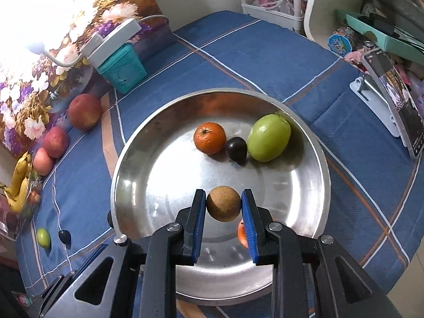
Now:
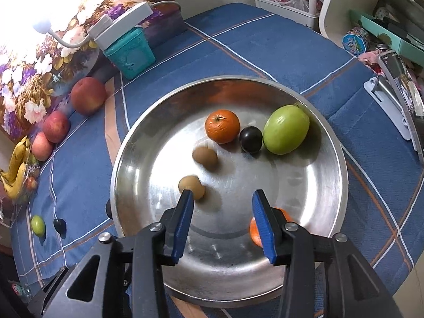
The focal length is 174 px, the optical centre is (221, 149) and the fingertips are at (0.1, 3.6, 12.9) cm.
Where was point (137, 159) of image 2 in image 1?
[134, 172]
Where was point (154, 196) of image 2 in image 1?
[151, 205]
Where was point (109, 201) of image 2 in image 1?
[110, 212]
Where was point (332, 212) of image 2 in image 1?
[316, 214]
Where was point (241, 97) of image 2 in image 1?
[227, 108]
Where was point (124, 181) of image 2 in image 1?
[122, 193]
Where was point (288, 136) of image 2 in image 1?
[271, 144]
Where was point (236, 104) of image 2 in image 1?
[222, 116]
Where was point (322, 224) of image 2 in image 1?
[307, 226]
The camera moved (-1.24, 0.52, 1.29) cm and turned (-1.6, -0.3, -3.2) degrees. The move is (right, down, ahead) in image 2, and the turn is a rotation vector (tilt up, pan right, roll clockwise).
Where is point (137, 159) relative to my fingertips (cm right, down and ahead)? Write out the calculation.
Same point in image 1: (134, 172)
Lens distortion: too large to triangulate
Depth by eye ~ 18.7 cm
Right of the camera ~ -9.8 cm
Down from the camera ~ 1.2 cm
Offset = (right, down, depth) - fingertips = (-9.8, 1.2, 18.7) - (0.1, 3.6, 12.9) = (-9.9, -2.4, 5.8) cm
Is that point where the fingertips would close? no
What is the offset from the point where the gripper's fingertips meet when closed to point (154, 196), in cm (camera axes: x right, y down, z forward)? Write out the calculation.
Same point in image 1: (151, 205)
Lens distortion: too large to triangulate
Depth by eye ~ 18.0 cm
Right of the camera ~ -7.5 cm
Down from the camera ~ 5.3 cm
Offset = (right, down, depth) - fingertips = (-7.5, 5.3, 18.0) - (0.1, 3.6, 12.9) = (-7.6, 1.7, 5.1) cm
Is that point where the fingertips would close? no
